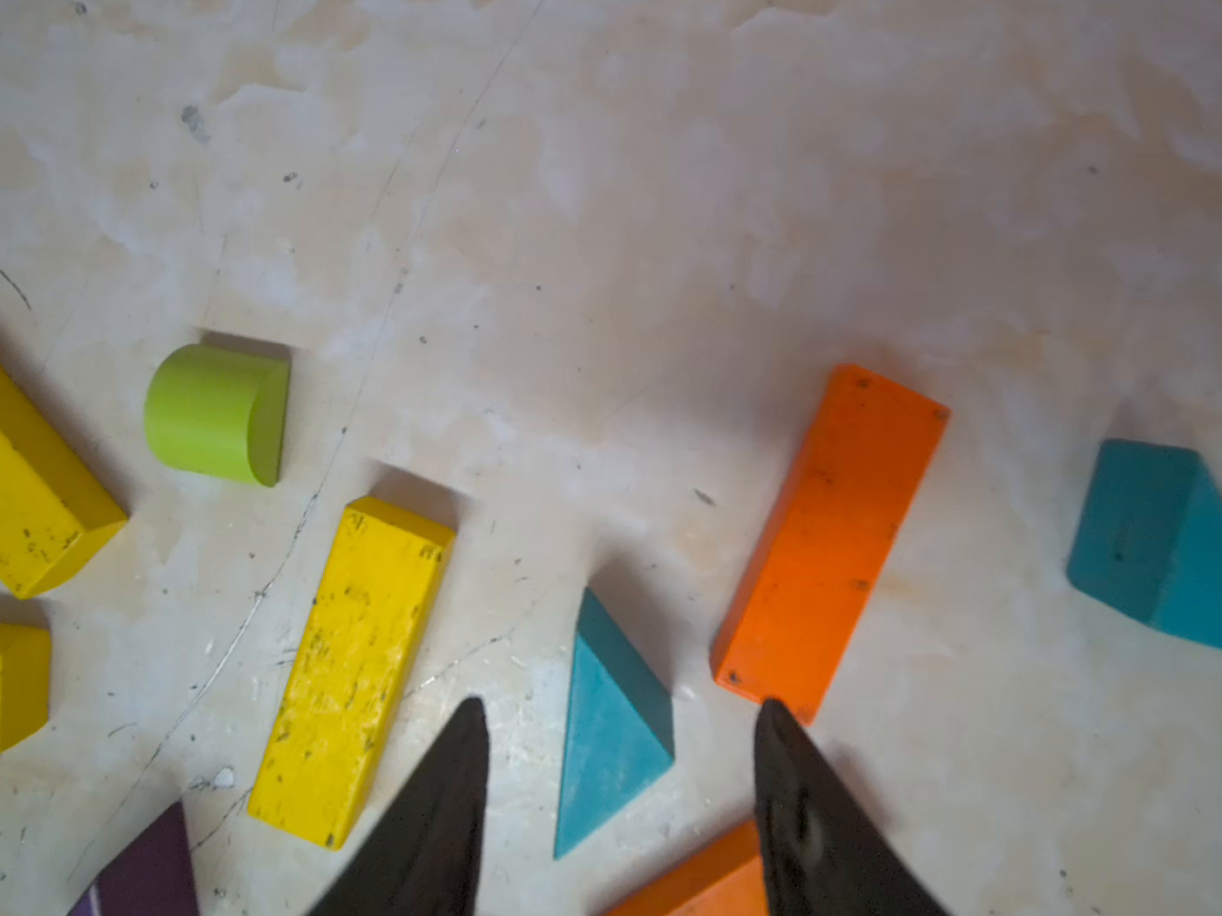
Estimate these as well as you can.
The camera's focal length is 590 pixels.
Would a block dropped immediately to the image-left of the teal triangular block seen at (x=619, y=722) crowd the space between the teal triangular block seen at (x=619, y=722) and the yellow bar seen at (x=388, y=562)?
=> yes
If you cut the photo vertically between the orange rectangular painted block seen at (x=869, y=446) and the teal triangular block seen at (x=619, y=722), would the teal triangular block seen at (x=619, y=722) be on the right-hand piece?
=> no
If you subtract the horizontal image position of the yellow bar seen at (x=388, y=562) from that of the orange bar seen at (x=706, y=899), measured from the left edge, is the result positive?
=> yes
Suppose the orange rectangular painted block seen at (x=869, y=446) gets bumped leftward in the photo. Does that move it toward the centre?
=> yes
